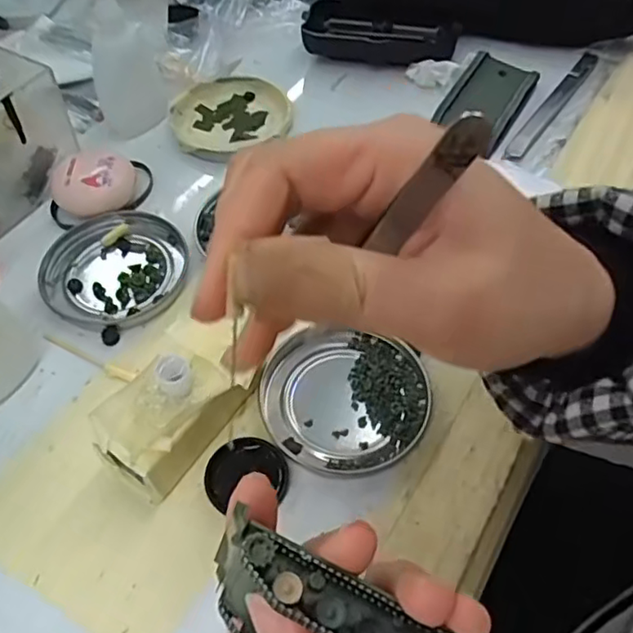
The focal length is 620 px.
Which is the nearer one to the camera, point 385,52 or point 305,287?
point 305,287

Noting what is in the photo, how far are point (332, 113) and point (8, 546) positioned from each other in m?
0.33

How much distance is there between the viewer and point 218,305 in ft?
0.51

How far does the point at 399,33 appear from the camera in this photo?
0.47 meters

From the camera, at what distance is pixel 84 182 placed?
1.169 feet

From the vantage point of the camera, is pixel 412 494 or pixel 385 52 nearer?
pixel 412 494

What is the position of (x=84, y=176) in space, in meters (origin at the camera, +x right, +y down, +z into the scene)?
(-0.136, -0.082, 0.358)

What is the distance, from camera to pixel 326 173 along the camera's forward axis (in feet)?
0.53

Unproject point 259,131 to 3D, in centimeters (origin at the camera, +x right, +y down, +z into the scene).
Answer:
(-3.9, -12.5, 41.4)

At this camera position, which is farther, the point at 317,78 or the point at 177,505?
the point at 317,78

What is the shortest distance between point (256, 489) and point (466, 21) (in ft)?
1.38

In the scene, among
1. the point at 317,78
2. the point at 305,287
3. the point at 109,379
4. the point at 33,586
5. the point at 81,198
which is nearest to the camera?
the point at 305,287

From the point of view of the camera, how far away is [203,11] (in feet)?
1.53

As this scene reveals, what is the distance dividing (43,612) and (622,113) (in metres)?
0.43

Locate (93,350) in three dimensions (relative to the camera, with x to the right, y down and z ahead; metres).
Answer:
(-0.115, 0.018, 0.317)

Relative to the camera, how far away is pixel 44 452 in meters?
0.28

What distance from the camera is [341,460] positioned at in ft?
0.93

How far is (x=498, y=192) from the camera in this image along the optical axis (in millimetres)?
168

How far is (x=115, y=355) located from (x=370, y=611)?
19.8cm

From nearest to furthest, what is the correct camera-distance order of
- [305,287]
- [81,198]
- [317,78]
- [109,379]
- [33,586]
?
[305,287] → [33,586] → [109,379] → [81,198] → [317,78]

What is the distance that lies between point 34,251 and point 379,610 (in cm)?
28.9

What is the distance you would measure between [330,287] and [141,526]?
17.0 centimetres

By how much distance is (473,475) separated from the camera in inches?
10.97
